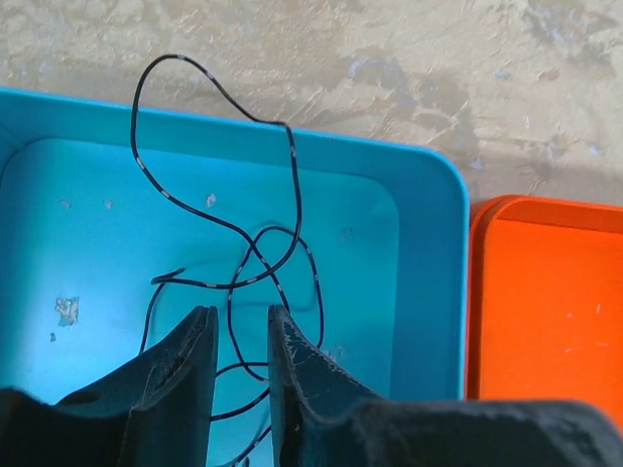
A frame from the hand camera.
Prompt: If I poke the rectangular orange plastic tray @ (577, 298) on its left side, will it slide toward the centre of the photo?
Options: no | yes
Response: no

Prompt: In an unaltered print of this photo, which half, right or left, should you tell a friend to check for the part of the rectangular orange plastic tray @ (577, 298)?
Options: left | right
Response: right

Prompt: Sharing only one half of the picture, left or right, which half would mostly show the blue tray @ (48, 227)?
Options: right | left
Response: left

